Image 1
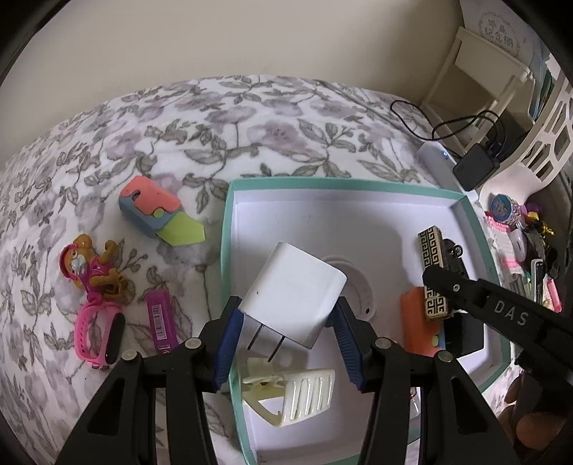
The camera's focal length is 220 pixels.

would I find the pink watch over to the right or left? left
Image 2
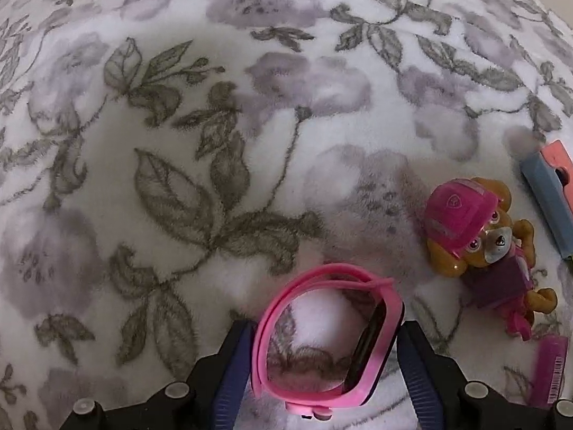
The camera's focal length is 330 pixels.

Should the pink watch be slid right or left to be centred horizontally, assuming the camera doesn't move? left
